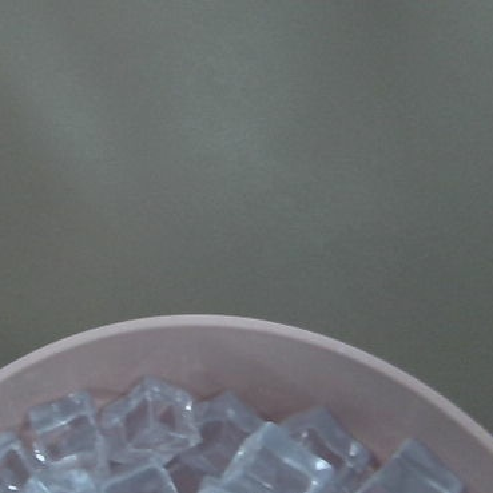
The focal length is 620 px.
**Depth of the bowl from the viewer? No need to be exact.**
That's 0.20 meters.

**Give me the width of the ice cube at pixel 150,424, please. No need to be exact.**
I'd put it at 0.03 meters.

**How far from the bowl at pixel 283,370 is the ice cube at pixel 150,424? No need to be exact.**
approx 0.05 meters

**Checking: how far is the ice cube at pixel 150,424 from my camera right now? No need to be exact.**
Estimated at 0.20 meters.

